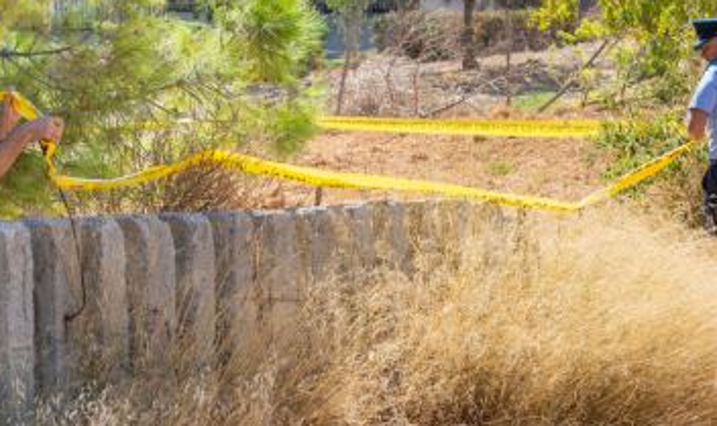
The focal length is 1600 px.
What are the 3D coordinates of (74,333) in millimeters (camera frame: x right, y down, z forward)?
(-982, 415, 5557)

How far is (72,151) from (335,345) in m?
1.65

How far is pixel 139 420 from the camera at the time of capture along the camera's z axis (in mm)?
5185

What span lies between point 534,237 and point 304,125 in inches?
50.7

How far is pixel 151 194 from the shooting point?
7.55 metres

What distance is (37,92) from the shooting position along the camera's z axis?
670 centimetres

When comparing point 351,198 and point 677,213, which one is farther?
point 351,198

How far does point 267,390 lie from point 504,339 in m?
1.09

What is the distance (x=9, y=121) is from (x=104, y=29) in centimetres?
95

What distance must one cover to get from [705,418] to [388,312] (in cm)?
137

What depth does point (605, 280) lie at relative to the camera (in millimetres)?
6571

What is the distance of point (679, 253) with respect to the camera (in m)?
7.16

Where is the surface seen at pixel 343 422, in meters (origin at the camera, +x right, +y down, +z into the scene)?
(-0.05, 0.75, 5.73)

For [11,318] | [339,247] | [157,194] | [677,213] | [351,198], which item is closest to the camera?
[11,318]

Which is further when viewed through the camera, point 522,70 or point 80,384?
point 522,70

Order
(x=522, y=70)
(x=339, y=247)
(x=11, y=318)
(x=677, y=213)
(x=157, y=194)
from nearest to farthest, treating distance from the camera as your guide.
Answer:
(x=11, y=318) → (x=339, y=247) → (x=157, y=194) → (x=677, y=213) → (x=522, y=70)

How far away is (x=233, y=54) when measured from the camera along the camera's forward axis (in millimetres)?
7228

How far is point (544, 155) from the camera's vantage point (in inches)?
542

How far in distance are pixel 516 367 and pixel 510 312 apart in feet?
0.87

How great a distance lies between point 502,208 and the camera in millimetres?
7249

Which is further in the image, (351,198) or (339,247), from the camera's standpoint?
(351,198)

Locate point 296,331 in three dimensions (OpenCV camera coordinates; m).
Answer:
(-0.23, 0.44, 5.97)

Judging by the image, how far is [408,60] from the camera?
26.3 m
